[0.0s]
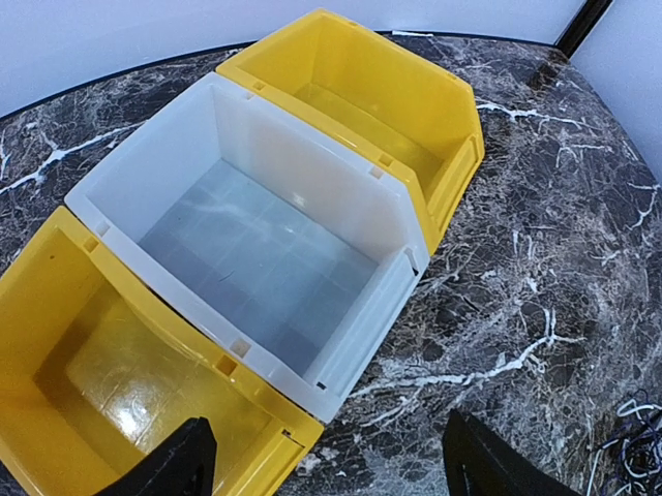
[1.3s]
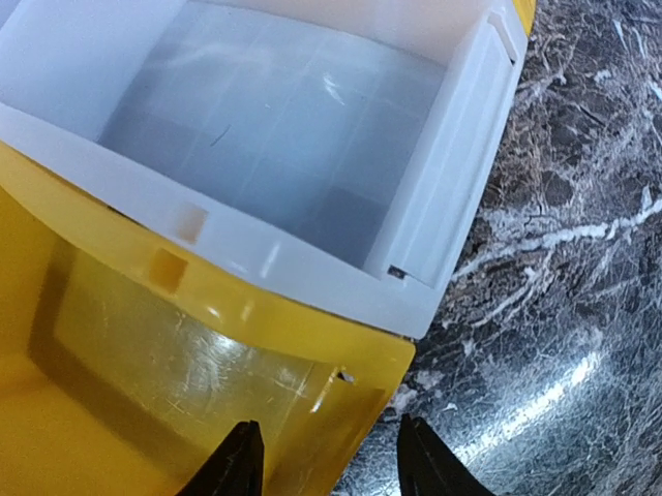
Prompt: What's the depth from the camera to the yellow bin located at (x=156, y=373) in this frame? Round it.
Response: 14 centimetres

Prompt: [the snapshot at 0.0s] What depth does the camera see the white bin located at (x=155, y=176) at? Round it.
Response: 20 centimetres

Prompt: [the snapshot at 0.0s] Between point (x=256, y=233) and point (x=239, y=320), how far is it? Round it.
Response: 6 centimetres

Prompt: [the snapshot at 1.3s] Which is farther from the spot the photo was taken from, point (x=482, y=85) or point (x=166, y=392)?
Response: Point (x=166, y=392)

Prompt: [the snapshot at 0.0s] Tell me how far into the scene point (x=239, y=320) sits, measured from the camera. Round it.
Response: 22 centimetres

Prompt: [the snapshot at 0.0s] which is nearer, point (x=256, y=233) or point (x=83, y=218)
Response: Point (x=83, y=218)

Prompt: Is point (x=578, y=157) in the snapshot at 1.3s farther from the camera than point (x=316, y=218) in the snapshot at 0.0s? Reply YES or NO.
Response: NO

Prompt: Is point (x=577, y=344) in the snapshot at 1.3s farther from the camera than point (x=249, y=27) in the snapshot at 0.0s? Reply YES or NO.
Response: NO

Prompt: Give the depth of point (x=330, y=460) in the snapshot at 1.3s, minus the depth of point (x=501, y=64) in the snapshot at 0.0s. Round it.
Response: -30 centimetres

